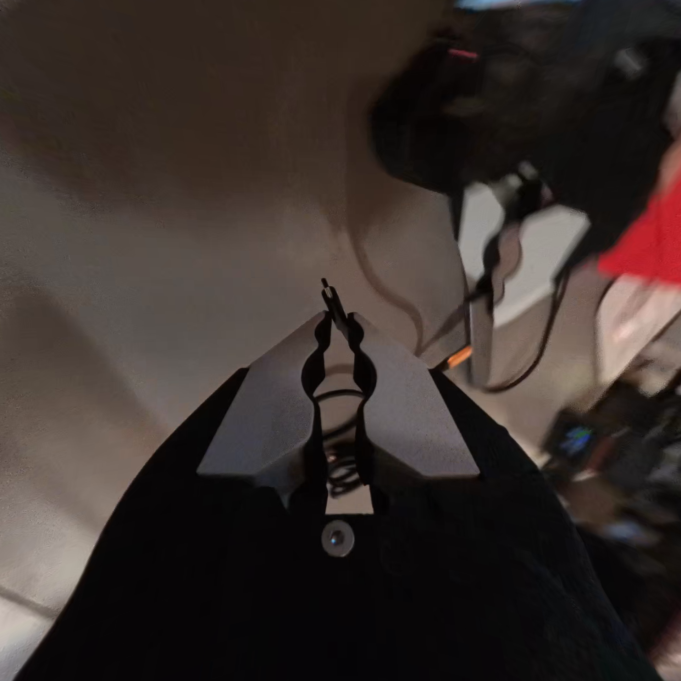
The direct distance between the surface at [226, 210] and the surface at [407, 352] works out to 11.5 centimetres.
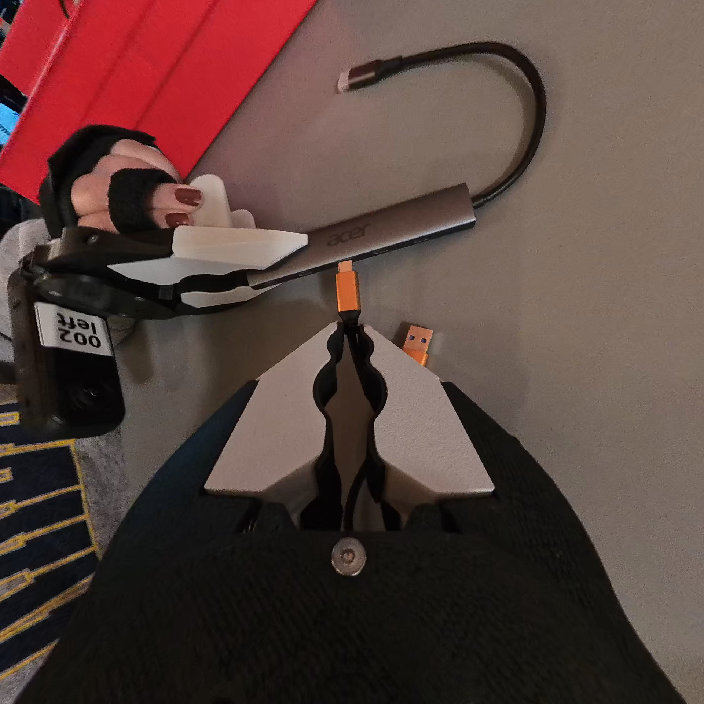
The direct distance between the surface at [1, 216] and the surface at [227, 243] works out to 281.1 centimetres.
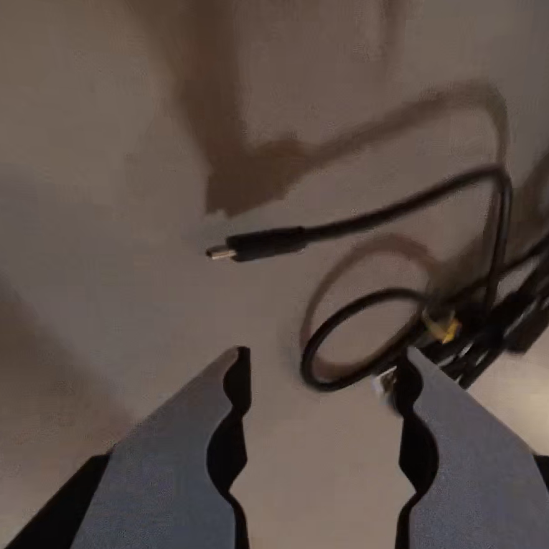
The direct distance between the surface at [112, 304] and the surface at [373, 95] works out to 10.9 centimetres.
